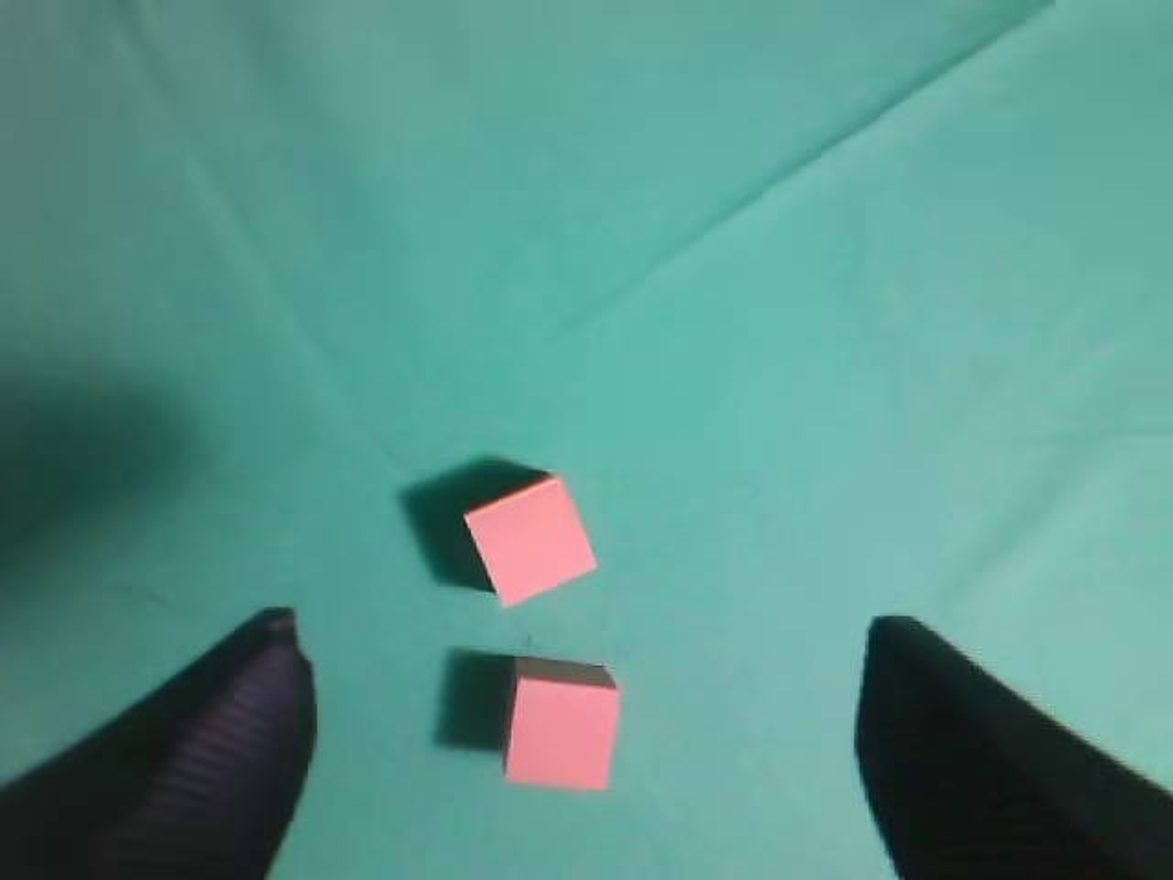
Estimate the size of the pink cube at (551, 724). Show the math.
Real size ≈ 3.2 cm
Endpoints: (510, 719), (615, 732)
Size in the image = √((615 − 510)² + (732 − 719)²) = 106 px
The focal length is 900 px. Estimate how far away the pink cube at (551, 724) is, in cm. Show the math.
Distance = focal length × real size / size in the image = 900 × 3.2 / 106 = 27.2 cm
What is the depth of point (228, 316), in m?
0.285
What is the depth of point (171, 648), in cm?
27.8
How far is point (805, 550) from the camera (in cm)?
30.5
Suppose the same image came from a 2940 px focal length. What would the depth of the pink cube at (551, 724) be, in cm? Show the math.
Distance = focal length × real size / size in the image = 2940 × 3.2 / 106 = 88.8 cm
